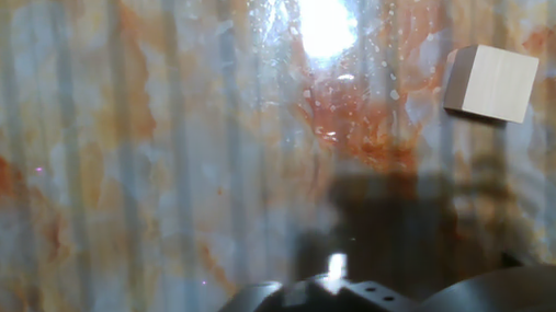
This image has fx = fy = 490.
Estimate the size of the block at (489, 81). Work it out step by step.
Actual size ≈ 7.3 cm
Opposite edges: (446, 72), (531, 91)
Apparent size = sqrt((531 - 446)^2 + (91 - 72)^2) = 87 px
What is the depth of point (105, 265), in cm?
43.0
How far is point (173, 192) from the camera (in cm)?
42.4
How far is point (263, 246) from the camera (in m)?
0.43
